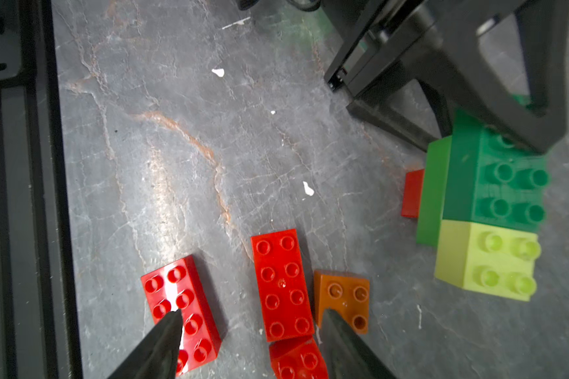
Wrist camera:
Query: To bring the orange-brown brick at column 342, row 296 horizontally closer to the half-built heart, is moving it rightward in the image the wrong way?
Result: No
Query: If a robot asked for the rightmost of the half-built heart and the orange-brown brick at column 342, row 296 picked the half-built heart, did it make a mistake?
Result: No
Query: Sorting by position in the frame with the highest in the image listed first, which of the orange-brown brick at column 342, row 296 or the half-built heart comes first?
Result: The half-built heart
